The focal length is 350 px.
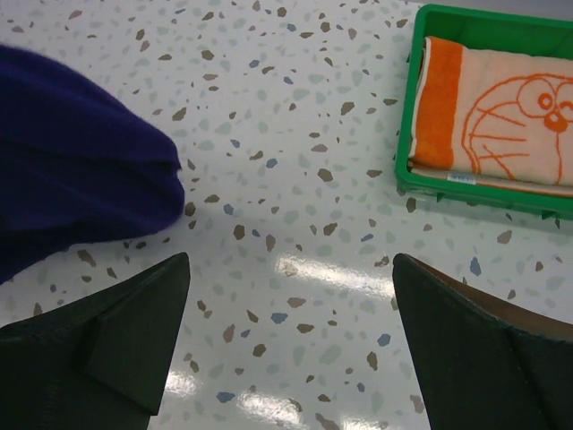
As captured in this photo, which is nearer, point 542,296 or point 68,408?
point 68,408

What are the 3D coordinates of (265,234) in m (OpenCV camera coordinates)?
(-0.034, 0.017, 0.432)

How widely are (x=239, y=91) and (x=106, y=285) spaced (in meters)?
0.30

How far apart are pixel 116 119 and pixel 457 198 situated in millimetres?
375

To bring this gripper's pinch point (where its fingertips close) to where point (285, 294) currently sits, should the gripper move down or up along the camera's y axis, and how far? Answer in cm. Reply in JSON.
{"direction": "down", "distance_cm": 6.8}

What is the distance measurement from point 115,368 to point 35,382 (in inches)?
1.09

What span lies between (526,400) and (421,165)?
38.4 cm

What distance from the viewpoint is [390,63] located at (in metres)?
0.49

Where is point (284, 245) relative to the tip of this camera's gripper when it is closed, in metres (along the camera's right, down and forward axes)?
(-0.010, 0.012, 0.278)

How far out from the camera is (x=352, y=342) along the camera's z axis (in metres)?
0.39

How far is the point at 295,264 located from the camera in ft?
1.38

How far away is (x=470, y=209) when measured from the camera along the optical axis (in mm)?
429

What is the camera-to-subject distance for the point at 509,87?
44.2 centimetres

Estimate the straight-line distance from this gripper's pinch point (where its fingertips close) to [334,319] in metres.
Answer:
0.27

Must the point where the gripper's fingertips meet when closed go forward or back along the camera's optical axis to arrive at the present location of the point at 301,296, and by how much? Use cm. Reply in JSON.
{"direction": "forward", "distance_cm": 26.1}

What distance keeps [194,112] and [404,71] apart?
29.5 cm

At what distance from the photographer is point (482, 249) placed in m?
0.42

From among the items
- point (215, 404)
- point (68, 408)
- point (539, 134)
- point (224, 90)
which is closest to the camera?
point (68, 408)

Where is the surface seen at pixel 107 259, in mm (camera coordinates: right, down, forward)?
(-229, 48, 431)

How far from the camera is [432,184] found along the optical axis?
375 millimetres

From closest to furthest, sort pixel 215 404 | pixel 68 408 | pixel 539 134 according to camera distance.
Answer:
1. pixel 68 408
2. pixel 215 404
3. pixel 539 134

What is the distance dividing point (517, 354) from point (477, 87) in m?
0.46

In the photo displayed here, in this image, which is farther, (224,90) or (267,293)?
(224,90)

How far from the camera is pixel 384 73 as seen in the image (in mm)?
486

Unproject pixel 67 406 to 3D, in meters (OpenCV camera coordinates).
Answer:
(-0.046, 0.038, 0.071)

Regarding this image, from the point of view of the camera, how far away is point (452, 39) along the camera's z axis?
0.47 meters
